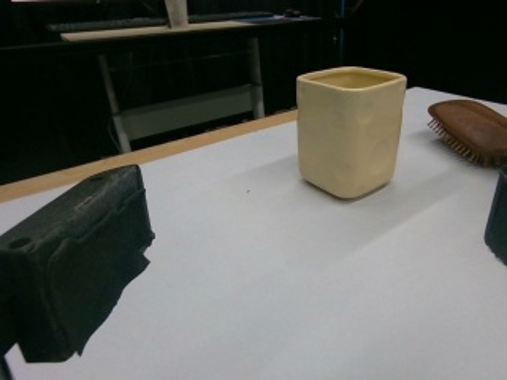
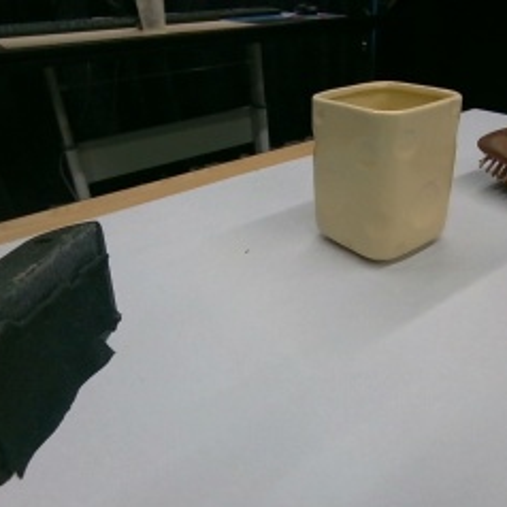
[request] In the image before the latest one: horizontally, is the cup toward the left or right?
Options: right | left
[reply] right
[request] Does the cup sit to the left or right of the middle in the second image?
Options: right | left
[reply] right
